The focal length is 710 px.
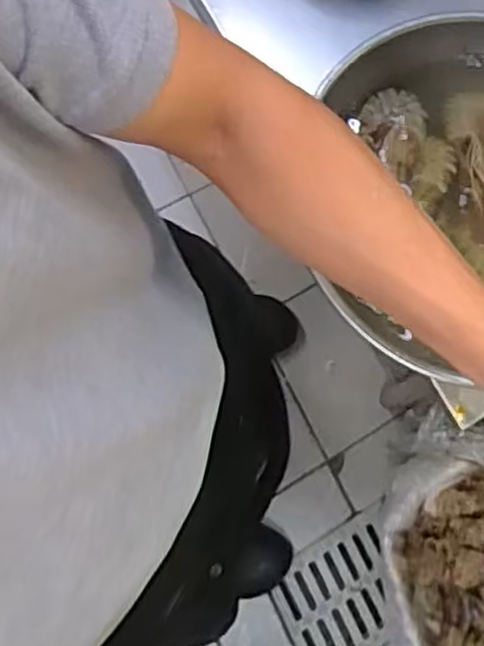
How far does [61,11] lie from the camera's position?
296mm

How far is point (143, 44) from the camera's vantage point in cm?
32.5

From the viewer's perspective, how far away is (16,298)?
1.078 ft

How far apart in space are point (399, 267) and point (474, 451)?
2.088ft

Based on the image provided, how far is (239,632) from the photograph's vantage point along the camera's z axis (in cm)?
142.5

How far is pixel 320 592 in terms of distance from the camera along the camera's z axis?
1.46 metres

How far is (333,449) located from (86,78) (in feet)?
4.07

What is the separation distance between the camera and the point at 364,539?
1.45 metres

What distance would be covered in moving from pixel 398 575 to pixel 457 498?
11.3 cm

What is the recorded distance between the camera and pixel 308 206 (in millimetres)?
388

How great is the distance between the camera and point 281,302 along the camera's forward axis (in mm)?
1521

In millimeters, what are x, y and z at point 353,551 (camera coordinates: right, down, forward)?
(219, 399, 1454)

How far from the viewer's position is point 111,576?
0.46m

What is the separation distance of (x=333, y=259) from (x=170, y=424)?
13.9 cm

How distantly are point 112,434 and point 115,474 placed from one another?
2.6 cm

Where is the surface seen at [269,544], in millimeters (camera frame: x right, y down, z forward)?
(62, 369, 1417)

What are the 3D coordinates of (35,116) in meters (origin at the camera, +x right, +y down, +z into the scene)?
(-0.091, -0.094, 0.322)
